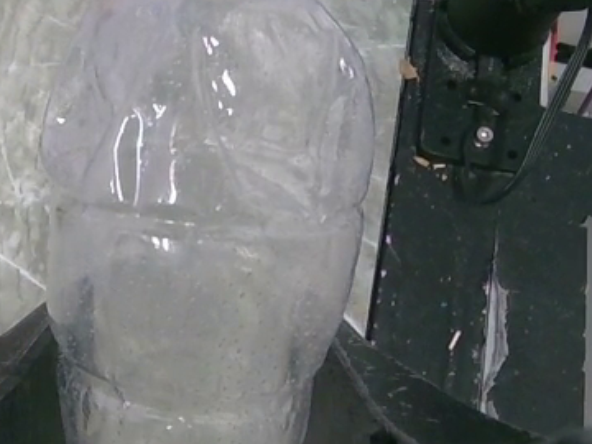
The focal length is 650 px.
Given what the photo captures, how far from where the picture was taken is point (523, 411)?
35.0 centimetres

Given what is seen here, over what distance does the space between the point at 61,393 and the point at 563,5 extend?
329 millimetres

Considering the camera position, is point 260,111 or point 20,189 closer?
point 260,111

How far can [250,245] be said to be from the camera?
0.272 ft

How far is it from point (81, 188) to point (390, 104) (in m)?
0.347

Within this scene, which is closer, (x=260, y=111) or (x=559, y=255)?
(x=260, y=111)

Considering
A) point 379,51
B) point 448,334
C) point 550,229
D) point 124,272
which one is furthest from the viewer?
point 379,51

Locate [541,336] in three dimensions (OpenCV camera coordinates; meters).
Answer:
(0.133, 0.062, 0.366)

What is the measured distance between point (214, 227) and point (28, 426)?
4.0 cm

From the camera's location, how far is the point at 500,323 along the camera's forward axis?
36.6cm

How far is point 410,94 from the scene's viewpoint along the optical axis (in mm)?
414

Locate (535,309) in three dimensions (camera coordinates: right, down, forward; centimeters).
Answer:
(13.1, 4.9, 37.1)

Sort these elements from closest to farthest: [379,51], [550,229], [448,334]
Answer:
[448,334] → [550,229] → [379,51]

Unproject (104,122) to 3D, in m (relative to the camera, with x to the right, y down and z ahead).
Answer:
(-0.025, -0.013, 0.082)

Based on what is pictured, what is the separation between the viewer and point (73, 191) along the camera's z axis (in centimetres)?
8.3

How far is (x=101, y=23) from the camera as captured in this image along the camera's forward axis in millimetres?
86

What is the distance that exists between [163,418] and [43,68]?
1.184ft

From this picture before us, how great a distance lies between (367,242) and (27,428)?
11.88 inches

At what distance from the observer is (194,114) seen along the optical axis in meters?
0.082

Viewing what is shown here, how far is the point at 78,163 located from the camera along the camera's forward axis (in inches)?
3.25

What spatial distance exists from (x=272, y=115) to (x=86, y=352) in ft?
0.135

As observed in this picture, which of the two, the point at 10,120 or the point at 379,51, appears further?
the point at 379,51

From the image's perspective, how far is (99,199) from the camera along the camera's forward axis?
0.266 ft
